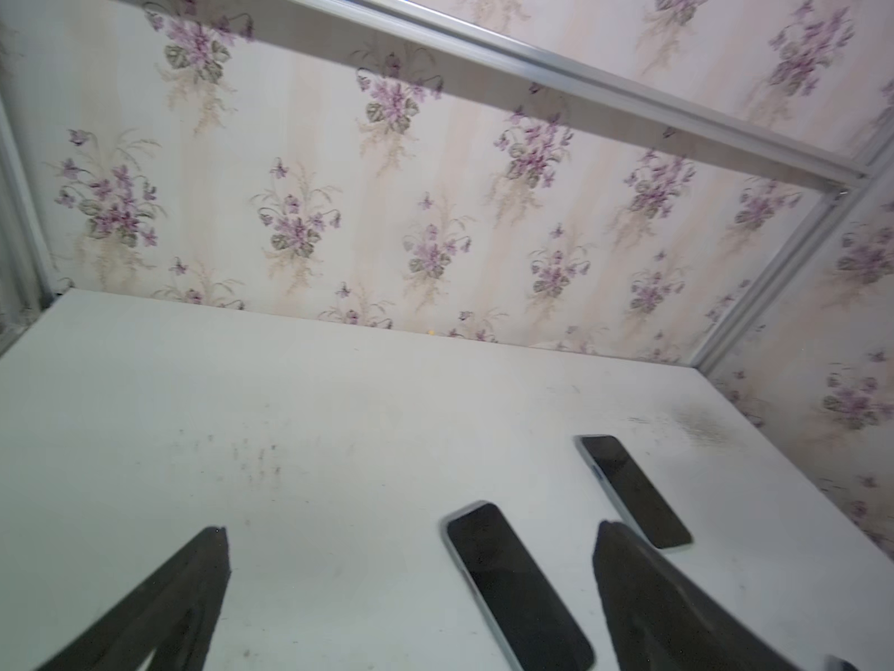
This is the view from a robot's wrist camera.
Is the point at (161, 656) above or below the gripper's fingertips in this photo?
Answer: below
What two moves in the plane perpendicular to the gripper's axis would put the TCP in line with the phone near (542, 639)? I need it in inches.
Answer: 4.4 inches right; 10.8 inches down
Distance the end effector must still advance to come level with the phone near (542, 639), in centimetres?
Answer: about 11.4 centimetres
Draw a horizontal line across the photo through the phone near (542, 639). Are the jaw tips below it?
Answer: no
